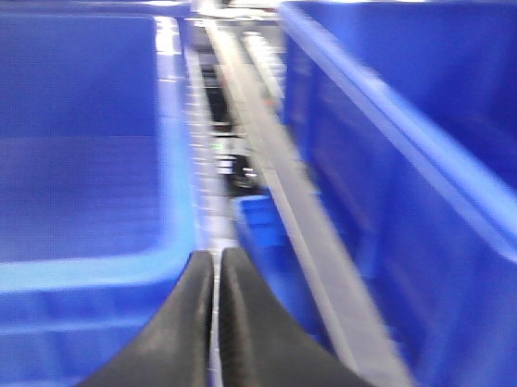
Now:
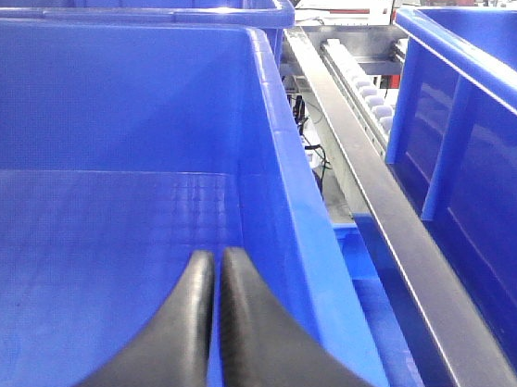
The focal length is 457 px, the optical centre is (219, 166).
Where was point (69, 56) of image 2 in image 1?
[9, 40]
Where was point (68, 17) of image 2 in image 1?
[7, 9]
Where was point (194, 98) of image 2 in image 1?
[117, 74]
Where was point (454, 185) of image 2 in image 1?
[315, 133]
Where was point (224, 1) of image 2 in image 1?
out of view
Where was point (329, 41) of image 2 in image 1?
[249, 33]
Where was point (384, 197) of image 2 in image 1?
[269, 147]
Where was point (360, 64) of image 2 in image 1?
[277, 54]
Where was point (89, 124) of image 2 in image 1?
[29, 98]
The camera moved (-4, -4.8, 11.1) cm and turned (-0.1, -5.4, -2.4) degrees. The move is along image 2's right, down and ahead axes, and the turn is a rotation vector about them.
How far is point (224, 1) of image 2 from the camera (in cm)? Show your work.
Same point in image 1: out of view, so can't triangulate
Depth ≈ 92.7 cm
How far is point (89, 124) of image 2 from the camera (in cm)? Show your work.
Same point in image 1: (29, 98)
Lens distortion: small
Without the rotation = (29, 98) rotated by (0.1, 5.4, 2.4) degrees = (81, 93)
Shift in y = 93 - 124 = -31 px
Pixels from centre = 93 - 166 = -73 px
Depth = (focal length × move down - pixels from centre × move ahead) / shift = (457 × (-4.8) - (-73) × 11.1) / (-31) = (-2193.6 - (-810.3)) / (-31) = -1383.3 / (-31) = 44.6 cm
